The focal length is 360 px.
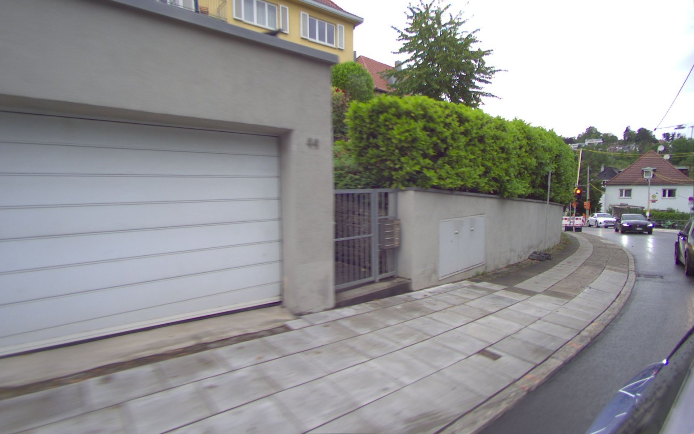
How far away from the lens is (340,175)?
7.94m

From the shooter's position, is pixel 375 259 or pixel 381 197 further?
pixel 381 197

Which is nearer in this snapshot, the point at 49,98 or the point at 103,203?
the point at 49,98

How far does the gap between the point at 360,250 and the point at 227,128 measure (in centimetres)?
358

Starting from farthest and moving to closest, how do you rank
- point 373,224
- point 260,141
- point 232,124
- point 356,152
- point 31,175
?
point 356,152, point 373,224, point 260,141, point 232,124, point 31,175

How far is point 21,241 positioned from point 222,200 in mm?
1793

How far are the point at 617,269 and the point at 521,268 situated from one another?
8.96 ft

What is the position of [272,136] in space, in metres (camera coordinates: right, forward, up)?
(-0.89, 4.59, 0.94)

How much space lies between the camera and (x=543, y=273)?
320 inches

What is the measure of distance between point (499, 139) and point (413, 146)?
3094 millimetres

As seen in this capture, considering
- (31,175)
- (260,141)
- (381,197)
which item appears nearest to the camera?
(31,175)

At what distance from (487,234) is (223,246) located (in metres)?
5.84

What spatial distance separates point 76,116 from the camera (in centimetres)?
326

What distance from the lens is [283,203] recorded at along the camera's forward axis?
4653mm

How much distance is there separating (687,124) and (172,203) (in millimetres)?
30930

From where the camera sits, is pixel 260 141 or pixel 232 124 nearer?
pixel 232 124

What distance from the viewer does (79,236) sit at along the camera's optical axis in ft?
11.0

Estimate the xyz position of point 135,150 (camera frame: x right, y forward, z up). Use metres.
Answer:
(-2.08, 3.62, 0.60)

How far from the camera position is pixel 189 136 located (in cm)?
393

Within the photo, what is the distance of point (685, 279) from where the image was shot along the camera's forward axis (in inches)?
325

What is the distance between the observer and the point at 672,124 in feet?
76.8

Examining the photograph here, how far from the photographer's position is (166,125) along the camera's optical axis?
12.4 ft

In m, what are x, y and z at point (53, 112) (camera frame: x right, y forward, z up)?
(-2.55, 3.17, 0.85)
